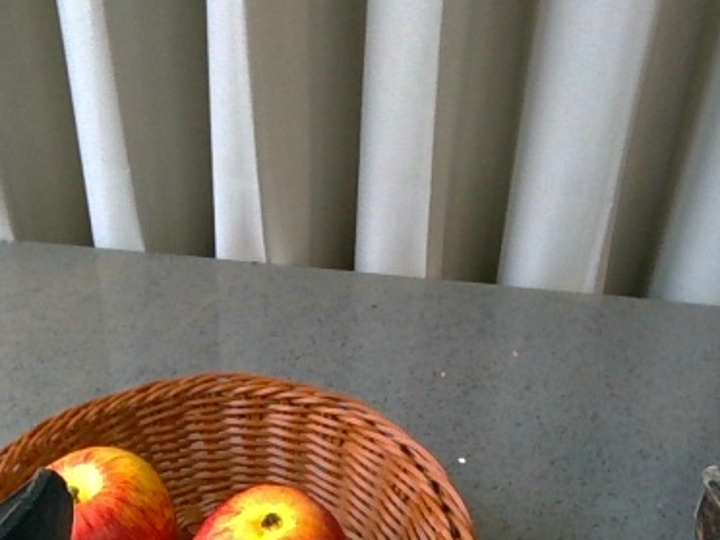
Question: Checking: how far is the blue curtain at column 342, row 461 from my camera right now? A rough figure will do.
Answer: This image doesn't seem to have a blue curtain in it.

Question: Now find how far the point at column 556, row 362 is from the point at column 527, row 397. A rough figure will do.
Answer: About 55 millimetres.

Question: Where in the image can you see a pale pleated curtain?
Answer: column 463, row 55

